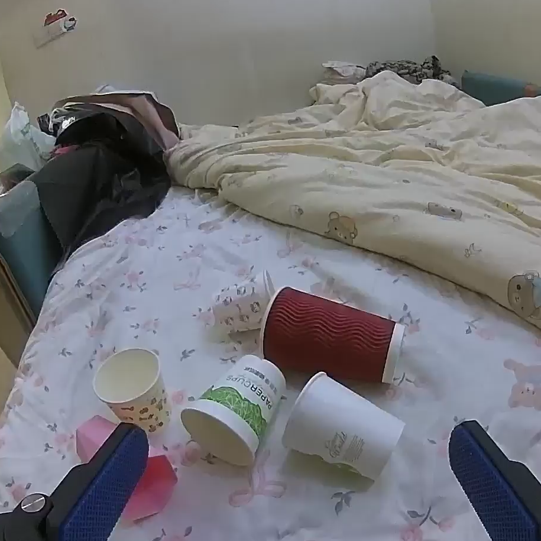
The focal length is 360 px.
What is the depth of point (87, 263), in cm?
59.8
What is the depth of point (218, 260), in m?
0.567
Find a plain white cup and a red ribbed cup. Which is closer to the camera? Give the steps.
Plain white cup: pixel (341, 428), depth ~ 25.4 cm
Red ribbed cup: pixel (331, 335), depth ~ 32.7 cm
Comparison: 25.4 < 32.7
Answer: plain white cup
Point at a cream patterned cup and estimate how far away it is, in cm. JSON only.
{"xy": [131, 389], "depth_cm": 31.2}
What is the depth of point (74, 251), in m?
0.635
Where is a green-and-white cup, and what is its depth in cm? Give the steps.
Position in the image: (233, 410)
Edge pixels: (203, 392), (270, 421)
Apparent span = sqrt((270 - 203)**2 + (421 - 392)**2) = 73 px
Physical span ~ 6.0 cm
Depth = focal length * physical span / apparent span = 360 * 6.0 / 73 = 29.6 cm
